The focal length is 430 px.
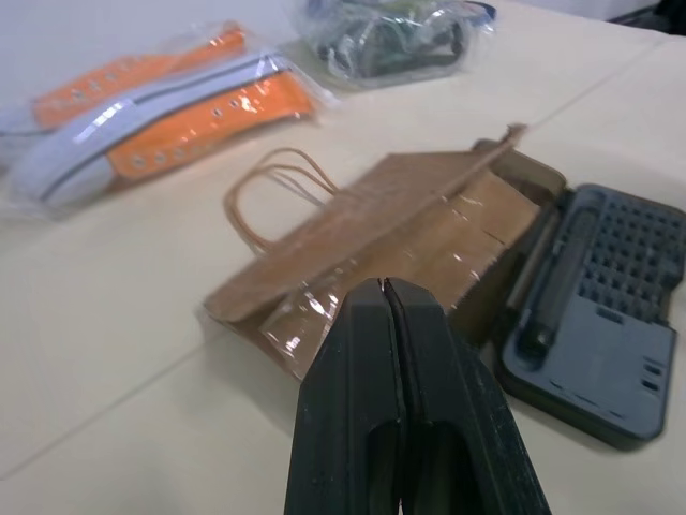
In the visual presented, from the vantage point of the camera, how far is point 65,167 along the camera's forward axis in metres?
0.31

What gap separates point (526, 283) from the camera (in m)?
0.25

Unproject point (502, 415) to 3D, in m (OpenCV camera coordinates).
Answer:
(0.023, 0.023, 0.060)

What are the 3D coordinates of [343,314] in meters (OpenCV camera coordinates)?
(0.000, 0.010, 0.075)

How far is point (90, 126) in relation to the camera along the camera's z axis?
1.040 feet

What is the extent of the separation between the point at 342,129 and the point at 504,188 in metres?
0.19

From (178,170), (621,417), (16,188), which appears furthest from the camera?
(178,170)

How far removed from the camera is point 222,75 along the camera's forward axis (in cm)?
37.6

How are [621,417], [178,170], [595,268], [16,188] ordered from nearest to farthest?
[621,417] < [595,268] < [16,188] < [178,170]

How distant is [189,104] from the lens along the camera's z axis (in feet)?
1.15

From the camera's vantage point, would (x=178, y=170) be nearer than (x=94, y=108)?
No

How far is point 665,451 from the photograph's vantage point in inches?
7.87

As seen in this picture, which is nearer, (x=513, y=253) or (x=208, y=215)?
(x=513, y=253)

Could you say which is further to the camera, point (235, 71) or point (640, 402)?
point (235, 71)

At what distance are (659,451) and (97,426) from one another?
0.28 meters

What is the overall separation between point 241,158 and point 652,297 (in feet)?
1.09

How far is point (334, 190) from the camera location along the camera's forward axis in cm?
34.8

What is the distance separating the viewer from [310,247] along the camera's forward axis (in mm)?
261

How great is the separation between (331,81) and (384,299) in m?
0.47

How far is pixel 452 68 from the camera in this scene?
0.51m

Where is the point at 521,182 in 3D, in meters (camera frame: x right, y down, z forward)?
(0.138, -0.059, 0.324)

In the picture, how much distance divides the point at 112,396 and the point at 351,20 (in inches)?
17.18

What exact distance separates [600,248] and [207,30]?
42.4cm
